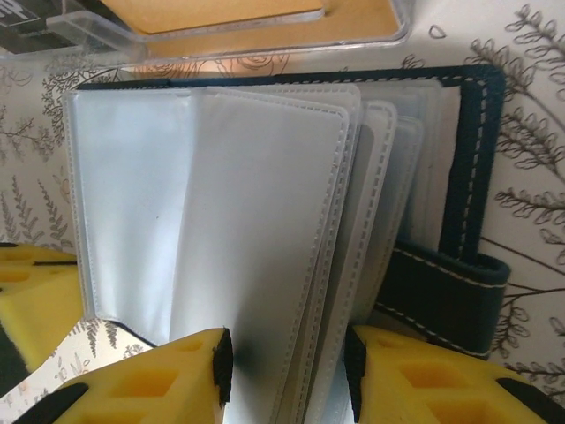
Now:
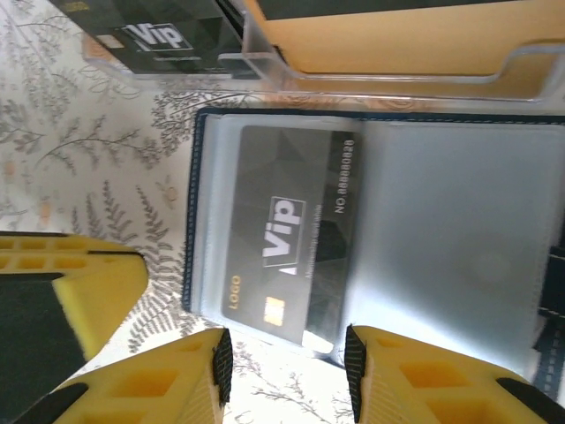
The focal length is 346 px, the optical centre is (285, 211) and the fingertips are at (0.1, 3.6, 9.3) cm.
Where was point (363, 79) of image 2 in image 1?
[202, 34]
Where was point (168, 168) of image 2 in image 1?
[60, 158]
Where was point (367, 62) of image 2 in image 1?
[197, 11]
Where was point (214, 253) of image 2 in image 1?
[96, 251]
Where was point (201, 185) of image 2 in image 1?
[73, 176]
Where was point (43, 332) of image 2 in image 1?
out of view
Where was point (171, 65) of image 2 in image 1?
[38, 42]
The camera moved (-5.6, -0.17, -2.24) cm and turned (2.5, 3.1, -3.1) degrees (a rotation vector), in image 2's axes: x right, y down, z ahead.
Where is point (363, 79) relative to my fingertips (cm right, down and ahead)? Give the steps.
Same point in image 1: (202, 34)
Lens distortion: small
With the camera's turn undone = (202, 34) rotated by (-2.5, -3.1, 3.1) degrees = (193, 46)
Disparity in x = 193 - 363 = -170 px
Pixels from centre = 193 - 285 = -92 px
Depth = (focal length × move right - pixels from centre × move ahead) / disparity = (346 × (-5.6) - (-92) × (-2.24)) / (-170) = (-1937.6 - 206.08) / (-170) = -2143.68 / (-170) = 12.6 cm
Right of the camera = (x - centre x) × depth / focal length = (363 - 285) × 12.6 / 346 = 2.8 cm
Down from the camera = (y - centre y) × depth / focal length = (79 - 211) × 12.6 / 346 = -4.8 cm
Offset = (right, down, depth) - fingertips = (2.8, -4.8, 12.6) - (0.1, 3.6, 9.3) = (2.7, -8.4, 3.3) cm
Between the fingers? no
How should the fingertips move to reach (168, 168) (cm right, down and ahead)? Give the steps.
Same point in image 1: (60, 158)
Lens distortion: small
With the camera's turn undone = (60, 158) rotated by (-2.5, -3.1, 3.1) degrees = (37, 159)
Disparity in x = 37 - 168 = -131 px
Pixels from centre = 37 - 285 = -248 px
Depth = (focal length × move right - pixels from centre × move ahead) / disparity = (346 × (-5.6) - (-248) × (-2.24)) / (-131) = (-1937.6 - 555.52) / (-131) = -2493.12 / (-131) = 19.0 cm
Right of the camera = (x - centre x) × depth / focal length = (168 - 285) × 19.0 / 346 = -6.4 cm
Down from the camera = (y - centre y) × depth / focal length = (168 - 211) × 19.0 / 346 = -2.4 cm
Offset = (right, down, depth) - fingertips = (-6.4, -2.4, 19.0) - (0.1, 3.6, 9.3) = (-6.5, -6.0, 9.7) cm
Between the fingers? no
